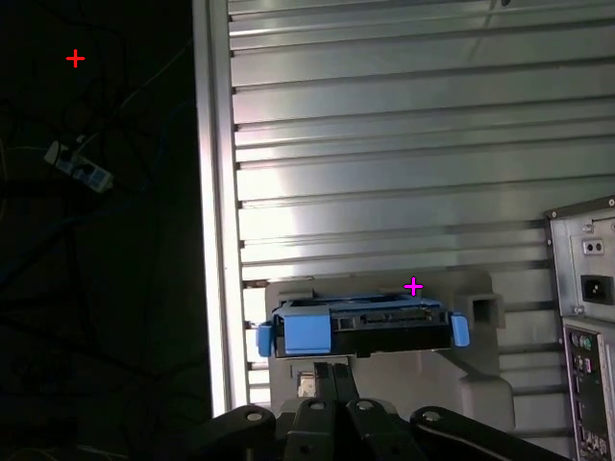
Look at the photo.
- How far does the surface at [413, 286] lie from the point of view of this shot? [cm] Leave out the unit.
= 36
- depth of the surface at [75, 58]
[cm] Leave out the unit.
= 126
